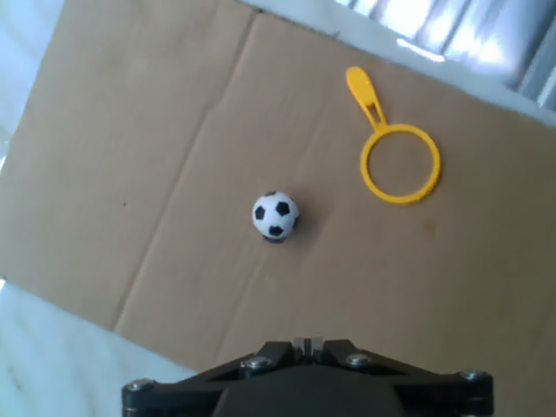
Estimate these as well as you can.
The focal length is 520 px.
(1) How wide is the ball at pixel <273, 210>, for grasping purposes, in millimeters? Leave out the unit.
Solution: 32
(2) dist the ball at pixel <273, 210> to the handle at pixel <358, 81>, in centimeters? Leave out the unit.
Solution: 12.1
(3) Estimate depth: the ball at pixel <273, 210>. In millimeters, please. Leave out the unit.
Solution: 380
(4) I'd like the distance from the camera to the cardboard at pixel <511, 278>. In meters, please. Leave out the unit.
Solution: 0.400
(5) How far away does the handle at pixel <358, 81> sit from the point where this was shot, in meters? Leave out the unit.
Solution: 0.405
